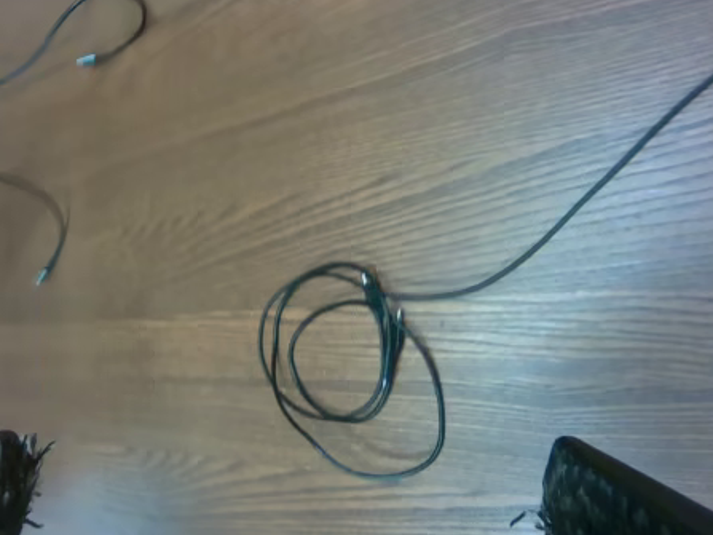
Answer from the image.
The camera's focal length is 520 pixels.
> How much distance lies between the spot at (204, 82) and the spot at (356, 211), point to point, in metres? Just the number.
0.256
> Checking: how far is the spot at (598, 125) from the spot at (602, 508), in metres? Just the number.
0.400
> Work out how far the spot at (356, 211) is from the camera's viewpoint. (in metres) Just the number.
0.509
